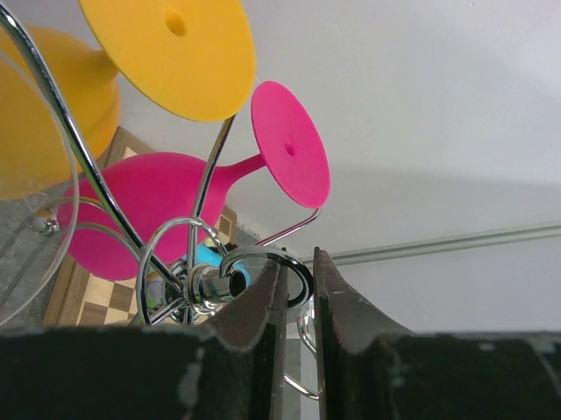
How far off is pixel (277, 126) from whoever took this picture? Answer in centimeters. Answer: Roughly 21.2cm
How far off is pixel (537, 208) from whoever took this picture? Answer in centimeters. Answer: Roughly 74.3cm
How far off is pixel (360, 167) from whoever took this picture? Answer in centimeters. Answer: Roughly 61.9cm
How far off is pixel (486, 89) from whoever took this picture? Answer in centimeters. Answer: Roughly 45.2cm
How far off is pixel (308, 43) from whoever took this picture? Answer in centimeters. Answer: Roughly 39.8cm
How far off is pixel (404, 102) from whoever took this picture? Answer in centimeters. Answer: Roughly 47.8cm
